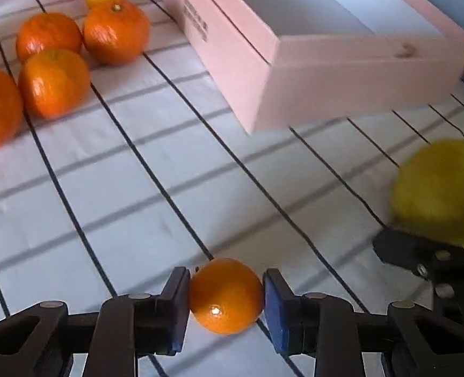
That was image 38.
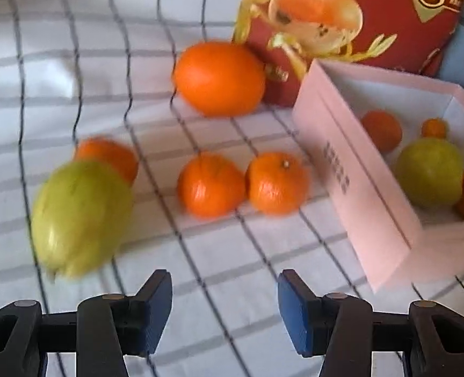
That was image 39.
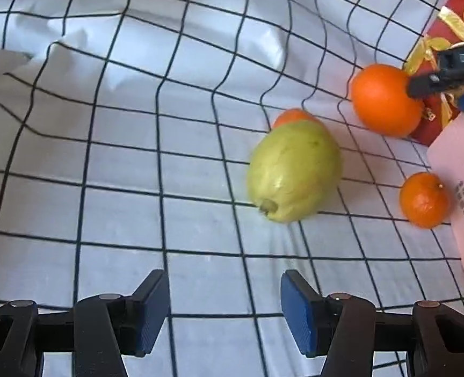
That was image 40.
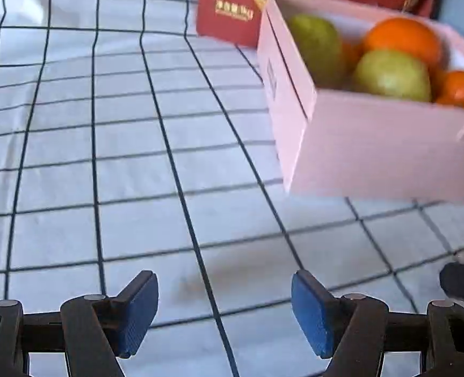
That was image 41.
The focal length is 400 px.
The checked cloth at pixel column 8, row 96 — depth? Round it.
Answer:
About 28 centimetres.
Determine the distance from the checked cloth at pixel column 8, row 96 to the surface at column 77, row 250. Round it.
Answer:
About 17 centimetres.
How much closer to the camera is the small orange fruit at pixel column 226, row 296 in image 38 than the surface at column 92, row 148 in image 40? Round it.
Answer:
11 centimetres.
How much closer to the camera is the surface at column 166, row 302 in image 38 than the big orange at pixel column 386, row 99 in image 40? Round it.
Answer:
25 centimetres.
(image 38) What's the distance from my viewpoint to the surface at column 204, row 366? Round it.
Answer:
About 15 centimetres.
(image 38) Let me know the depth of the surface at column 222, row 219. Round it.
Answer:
About 20 centimetres.
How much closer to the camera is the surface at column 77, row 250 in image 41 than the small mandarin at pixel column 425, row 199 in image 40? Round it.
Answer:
11 centimetres.
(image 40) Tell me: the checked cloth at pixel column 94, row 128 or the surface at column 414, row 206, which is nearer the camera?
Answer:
The checked cloth at pixel column 94, row 128.
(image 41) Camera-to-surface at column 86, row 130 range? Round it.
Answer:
About 26 centimetres.
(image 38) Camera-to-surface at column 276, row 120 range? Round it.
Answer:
About 24 centimetres.
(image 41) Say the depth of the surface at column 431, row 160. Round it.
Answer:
About 21 centimetres.
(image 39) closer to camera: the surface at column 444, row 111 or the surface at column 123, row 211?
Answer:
The surface at column 123, row 211.
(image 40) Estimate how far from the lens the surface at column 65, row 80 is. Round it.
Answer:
About 26 centimetres.
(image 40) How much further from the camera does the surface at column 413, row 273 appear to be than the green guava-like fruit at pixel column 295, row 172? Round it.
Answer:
About 5 centimetres.
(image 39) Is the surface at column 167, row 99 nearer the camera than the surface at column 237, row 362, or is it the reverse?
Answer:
The surface at column 237, row 362.
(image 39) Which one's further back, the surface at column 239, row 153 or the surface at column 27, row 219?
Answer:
The surface at column 239, row 153.
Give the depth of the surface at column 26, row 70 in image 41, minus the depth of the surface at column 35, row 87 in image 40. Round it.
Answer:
7 centimetres.
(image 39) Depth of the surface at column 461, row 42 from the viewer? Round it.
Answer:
About 41 centimetres.
